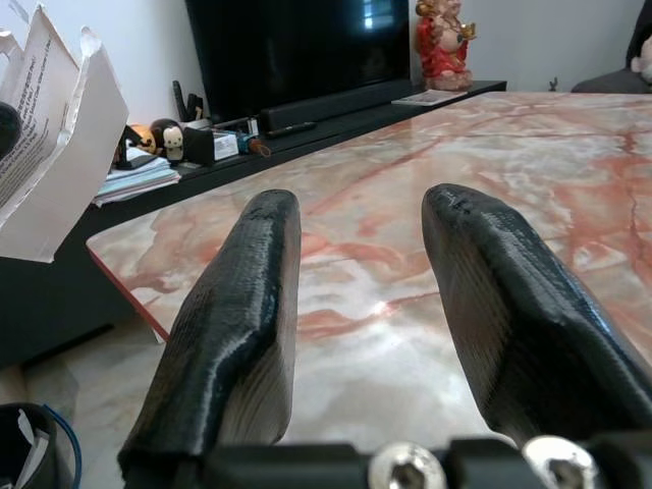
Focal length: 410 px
From this vantage point, how far off is the point at (525,229)? Approx. 70 millimeters
How far does the camera sit from the point at (33,84)? Approx. 173 millimeters
Can you tell how far the point at (243,155) is from the camera? Approx. 1205 millimeters
Looking at this photo, what's the depth of the point at (43,434)? Approx. 843 millimeters
what is the distance from camera to the point at (565,201) minus the distance to the point at (426,359) Approx. 150 millimeters
distance from the point at (525,229) to the point at (33,84)? Approx. 198 millimeters
How far away from the viewer does the point at (324,347) sit? Approx. 238 millimeters
What is the direct line distance between the point at (43,434) and the point at (243,155)? Approx. 818 millimeters
